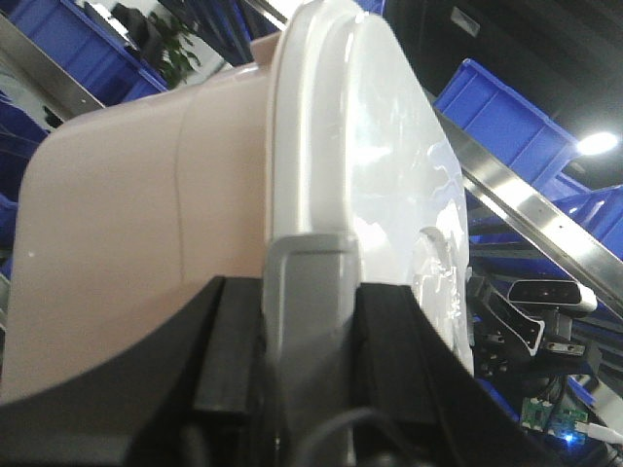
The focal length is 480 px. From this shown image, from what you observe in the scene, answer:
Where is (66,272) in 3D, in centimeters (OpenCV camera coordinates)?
(-7.7, 2.0, 16.3)

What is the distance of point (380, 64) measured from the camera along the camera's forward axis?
0.492ft

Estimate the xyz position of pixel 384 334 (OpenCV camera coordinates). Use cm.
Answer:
(1.6, 2.3, 9.2)

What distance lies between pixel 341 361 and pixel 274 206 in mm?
37

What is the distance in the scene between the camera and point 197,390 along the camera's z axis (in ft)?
0.26

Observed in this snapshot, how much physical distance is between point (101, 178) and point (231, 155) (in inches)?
2.06

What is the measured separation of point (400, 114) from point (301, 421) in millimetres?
112

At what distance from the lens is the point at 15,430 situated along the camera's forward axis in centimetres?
5.6

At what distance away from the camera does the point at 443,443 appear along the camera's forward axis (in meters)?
0.07

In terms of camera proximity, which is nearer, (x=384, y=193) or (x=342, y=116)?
(x=342, y=116)

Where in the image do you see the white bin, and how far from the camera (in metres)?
(147, 252), 0.152 metres

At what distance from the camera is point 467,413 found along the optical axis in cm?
7.1

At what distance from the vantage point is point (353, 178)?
12.0 centimetres

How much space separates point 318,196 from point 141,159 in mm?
76

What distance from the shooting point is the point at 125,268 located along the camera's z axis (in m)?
0.15

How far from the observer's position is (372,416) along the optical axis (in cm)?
7.4

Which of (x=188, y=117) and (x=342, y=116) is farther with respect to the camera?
(x=188, y=117)
